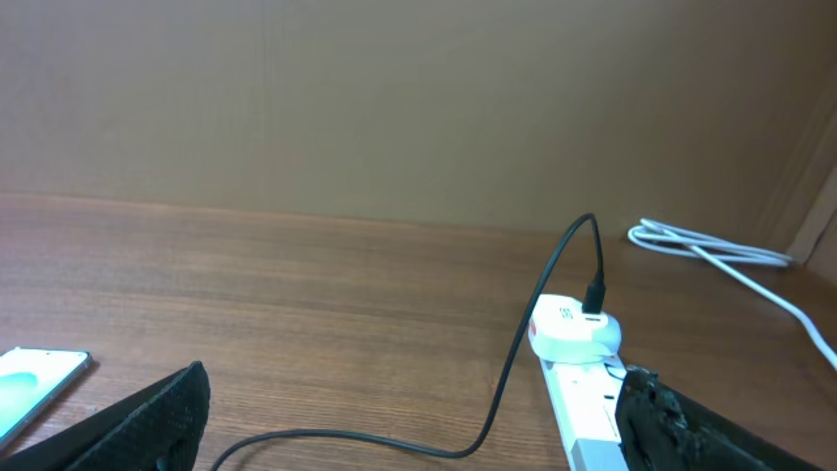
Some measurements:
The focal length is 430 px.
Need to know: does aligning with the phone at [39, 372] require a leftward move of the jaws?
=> Yep.
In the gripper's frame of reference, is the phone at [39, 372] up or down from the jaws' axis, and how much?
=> Down by 0.157 m.
